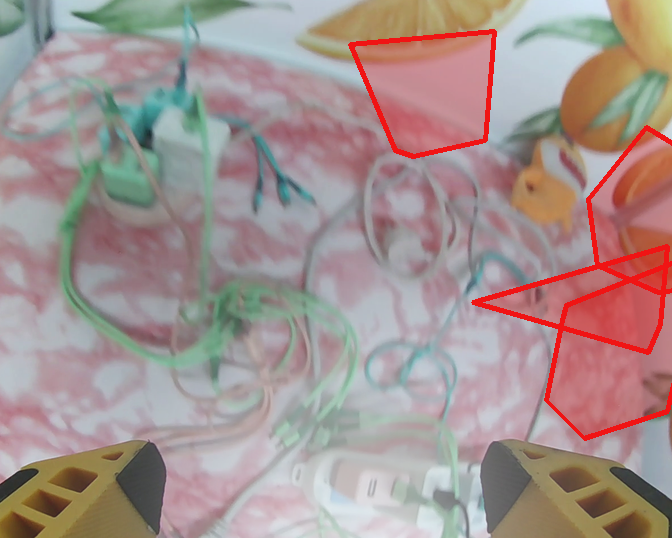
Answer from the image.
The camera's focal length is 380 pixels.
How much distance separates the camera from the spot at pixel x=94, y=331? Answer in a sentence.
It's 0.247 m away.
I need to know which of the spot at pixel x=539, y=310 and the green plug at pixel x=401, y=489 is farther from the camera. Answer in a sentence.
The spot at pixel x=539, y=310 is further.
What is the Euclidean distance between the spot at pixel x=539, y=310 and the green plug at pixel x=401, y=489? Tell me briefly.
Roughly 0.341 m.
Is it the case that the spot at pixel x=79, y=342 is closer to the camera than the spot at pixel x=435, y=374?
Yes
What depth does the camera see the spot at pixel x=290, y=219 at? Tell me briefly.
About 0.352 m from the camera.
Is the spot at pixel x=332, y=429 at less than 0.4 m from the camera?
Yes
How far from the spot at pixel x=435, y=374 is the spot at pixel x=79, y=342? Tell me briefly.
~0.318 m
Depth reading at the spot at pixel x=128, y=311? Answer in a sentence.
It's about 0.264 m away.
